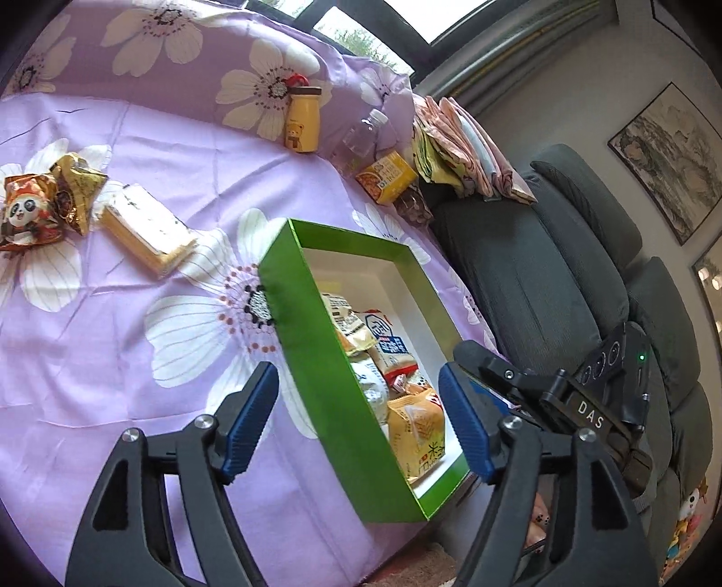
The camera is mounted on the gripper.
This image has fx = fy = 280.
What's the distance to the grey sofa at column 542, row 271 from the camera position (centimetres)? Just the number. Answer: 68.9
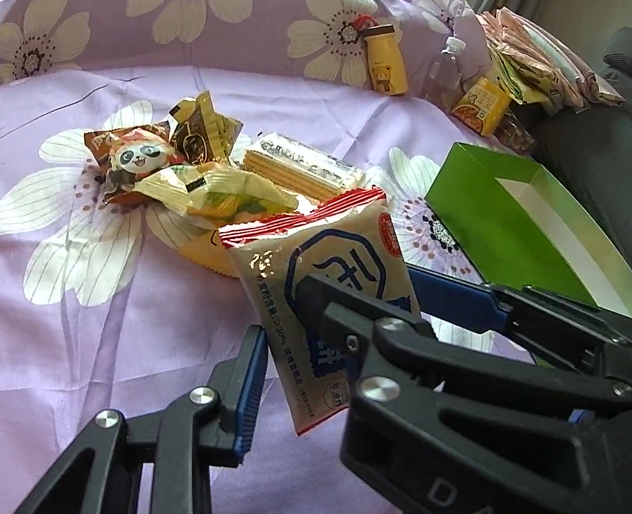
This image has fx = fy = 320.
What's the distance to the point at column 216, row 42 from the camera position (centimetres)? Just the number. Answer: 43.1
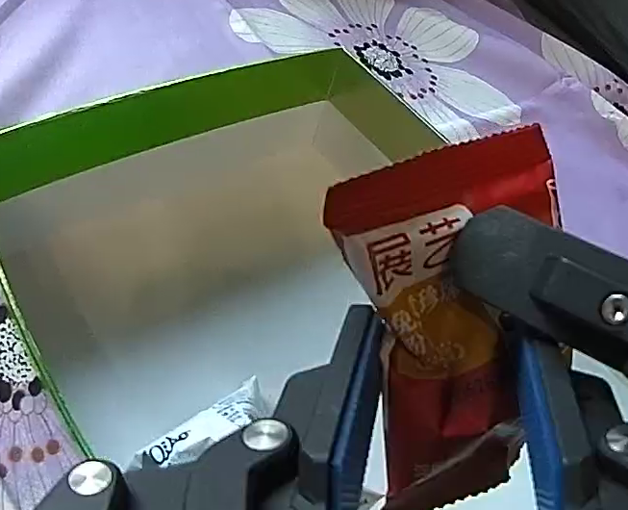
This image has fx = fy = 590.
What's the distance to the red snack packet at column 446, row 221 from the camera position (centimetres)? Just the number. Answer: 11.2
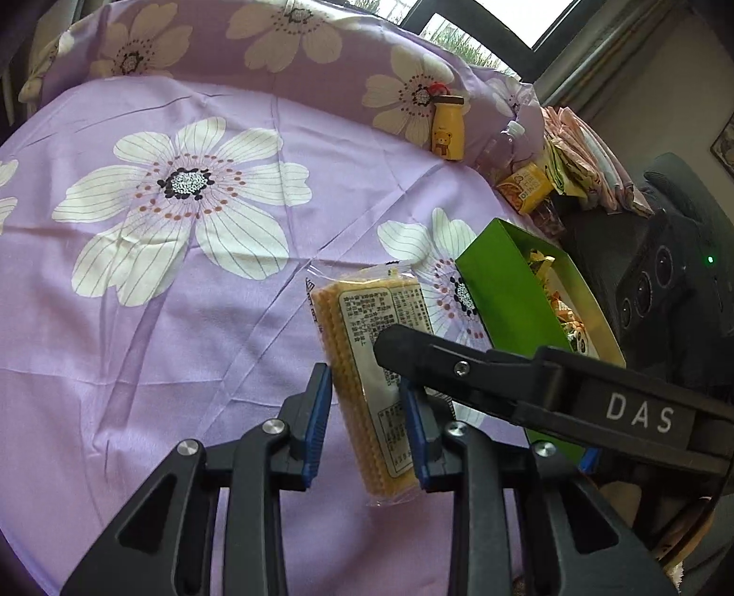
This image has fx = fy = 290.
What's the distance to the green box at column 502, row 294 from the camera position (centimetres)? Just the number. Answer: 25.0
